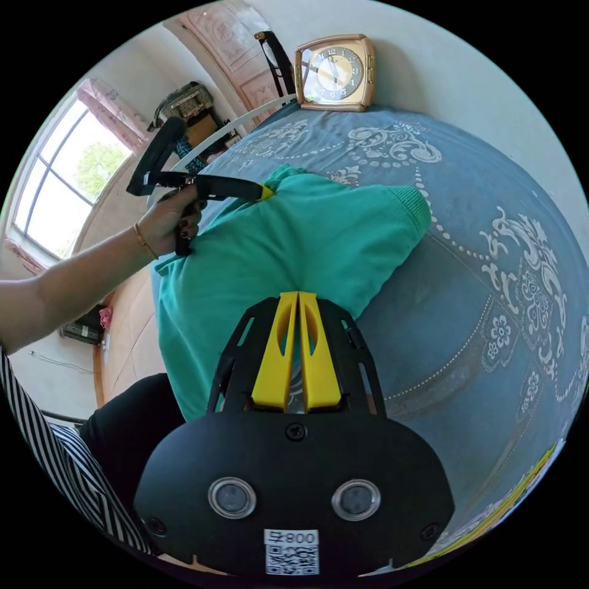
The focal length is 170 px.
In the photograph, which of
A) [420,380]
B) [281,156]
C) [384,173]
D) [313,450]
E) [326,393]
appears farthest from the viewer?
[281,156]

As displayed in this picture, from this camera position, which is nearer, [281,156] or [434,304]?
[434,304]

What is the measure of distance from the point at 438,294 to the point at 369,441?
0.191 metres

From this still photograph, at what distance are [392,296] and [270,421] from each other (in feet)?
0.590

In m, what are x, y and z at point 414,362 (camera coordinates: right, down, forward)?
(0.123, 0.067, 0.146)

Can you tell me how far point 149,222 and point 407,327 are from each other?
13.09 inches

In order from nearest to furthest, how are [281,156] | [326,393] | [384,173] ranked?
1. [326,393]
2. [384,173]
3. [281,156]

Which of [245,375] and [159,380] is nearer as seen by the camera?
[245,375]

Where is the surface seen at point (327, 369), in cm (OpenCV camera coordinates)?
(1.4, 3.1, 7.0)

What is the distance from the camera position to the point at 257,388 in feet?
0.203

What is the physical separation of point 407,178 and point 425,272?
0.191 metres

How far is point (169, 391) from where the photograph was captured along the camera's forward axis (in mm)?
239

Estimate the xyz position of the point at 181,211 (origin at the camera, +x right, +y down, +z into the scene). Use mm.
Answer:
(-149, -113, 178)

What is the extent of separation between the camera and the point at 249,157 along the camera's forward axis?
42.8 cm

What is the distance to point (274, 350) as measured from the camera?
0.078 m

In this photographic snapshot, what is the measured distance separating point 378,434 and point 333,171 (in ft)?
1.245

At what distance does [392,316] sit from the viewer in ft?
0.558

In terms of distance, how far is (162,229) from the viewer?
0.172 metres

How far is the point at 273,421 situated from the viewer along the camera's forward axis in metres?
0.046

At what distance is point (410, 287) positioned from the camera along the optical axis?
0.566ft

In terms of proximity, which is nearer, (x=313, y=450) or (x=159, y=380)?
(x=313, y=450)

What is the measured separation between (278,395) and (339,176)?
1.142ft

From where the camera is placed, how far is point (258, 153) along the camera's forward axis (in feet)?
1.377
